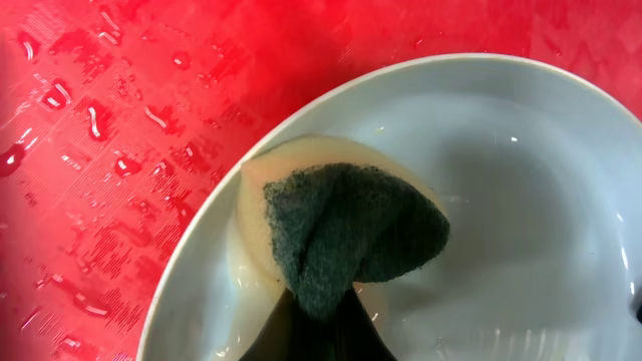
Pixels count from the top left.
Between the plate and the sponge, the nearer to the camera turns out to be the sponge.
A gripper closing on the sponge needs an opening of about 6 centimeters.
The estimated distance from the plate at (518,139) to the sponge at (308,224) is 8 centimeters.
